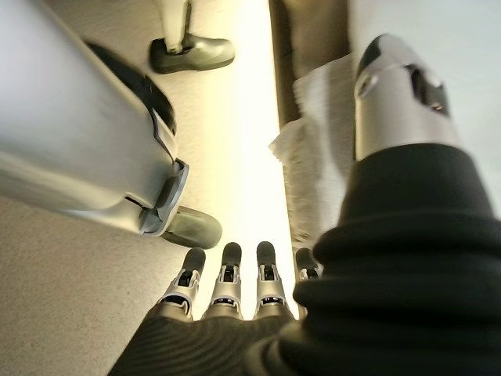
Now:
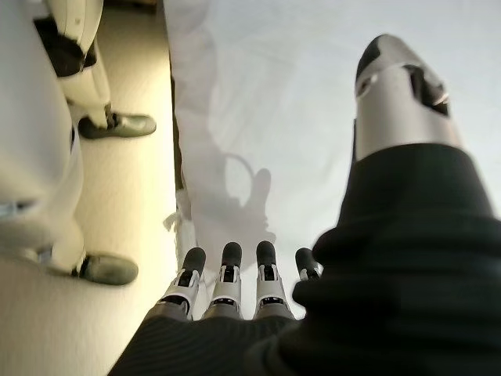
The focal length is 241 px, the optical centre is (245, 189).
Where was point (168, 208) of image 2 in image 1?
[255, 157]
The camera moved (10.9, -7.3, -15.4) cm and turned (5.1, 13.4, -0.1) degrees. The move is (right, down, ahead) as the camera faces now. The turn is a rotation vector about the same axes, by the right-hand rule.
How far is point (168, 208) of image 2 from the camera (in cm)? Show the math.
Match in image 1: (255, 157)
Lens distortion: small
Corrected for the turn = (255, 157) rotated by (-5.1, -13.4, 0.1) degrees = (198, 178)
Parallax in x = 198 - 168 = 30 px
Pixels from centre = 198 - 245 = -47 px
Depth = (focal length * move right - pixels from centre * move ahead) / parallax = (241 * 10.9 - (-47) * (-15.4)) / 30 = (2626.9 - 723.8) / 30 = 1903.1 / 30 = 63.4 cm
